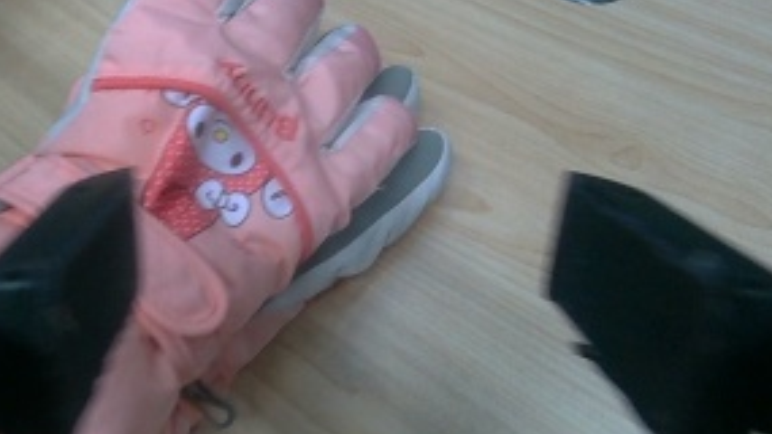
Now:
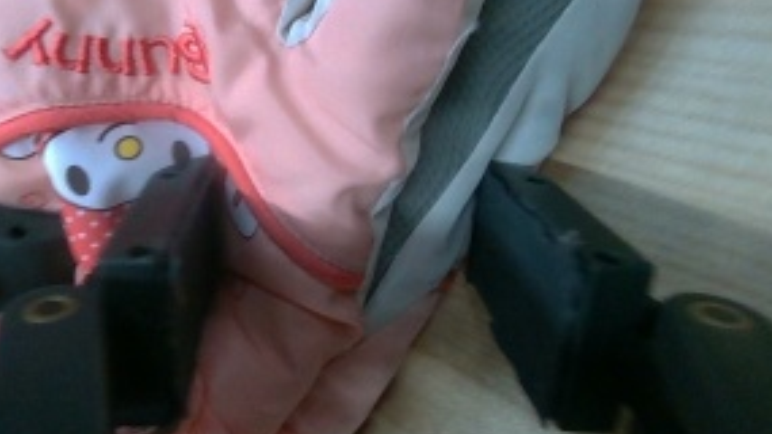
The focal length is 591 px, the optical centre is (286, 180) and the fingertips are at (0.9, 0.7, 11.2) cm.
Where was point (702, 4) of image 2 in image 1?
[436, 228]
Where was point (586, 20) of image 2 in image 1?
[400, 215]
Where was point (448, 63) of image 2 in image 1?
[367, 196]
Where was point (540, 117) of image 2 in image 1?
[372, 248]
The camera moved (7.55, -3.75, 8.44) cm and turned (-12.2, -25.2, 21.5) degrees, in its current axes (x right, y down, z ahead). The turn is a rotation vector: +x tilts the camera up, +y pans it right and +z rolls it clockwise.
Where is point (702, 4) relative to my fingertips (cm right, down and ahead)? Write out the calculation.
In image 1: (436, 228)
Lens distortion: small
Without the rotation = (436, 228) rotated by (12.2, 25.2, -21.5) degrees = (755, -35)
Parallax in x = 755 - 702 = 53 px
Pixels from centre = 755 - 286 = 469 px
Depth = (focal length * move right - pixels from centre * move ahead) / parallax = (591 * 7.55 - 469 * 8.44) / 53 = (4462.05 - 3958.36) / 53 = 503.69 / 53 = 9.5 cm
Right of the camera = (x - centre x) * depth / focal length = (702 - 286) * 9.5 / 591 = 6.7 cm
Down from the camera = (y - centre y) * depth / focal length = (4 - 180) * 9.5 / 591 = -2.8 cm
Offset = (right, down, depth) - fingertips = (6.7, -2.8, 9.5) - (0.9, 0.7, 11.2) = (5.8, -3.5, -1.7) cm
Would closing now pinch that exact spot? no
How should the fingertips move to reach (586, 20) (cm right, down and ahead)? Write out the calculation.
In image 1: (400, 215)
Lens distortion: small
Without the rotation = (400, 215) rotated by (12.2, 25.2, -21.5) degrees = (697, -29)
Parallax in x = 697 - 586 = 111 px
Pixels from centre = 697 - 286 = 411 px
Depth = (focal length * move right - pixels from centre * move ahead) / parallax = (591 * 7.55 - 411 * 8.44) / 111 = (4462.05 - 3468.84) / 111 = 993.21 / 111 = 8.9 cm
Right of the camera = (x - centre x) * depth / focal length = (586 - 286) * 8.9 / 591 = 4.5 cm
Down from the camera = (y - centre y) * depth / focal length = (20 - 180) * 8.9 / 591 = -2.4 cm
Offset = (right, down, depth) - fingertips = (4.5, -2.4, 8.9) - (0.9, 0.7, 11.2) = (3.6, -3.1, -2.3) cm
Would closing now pinch that exact spot? no
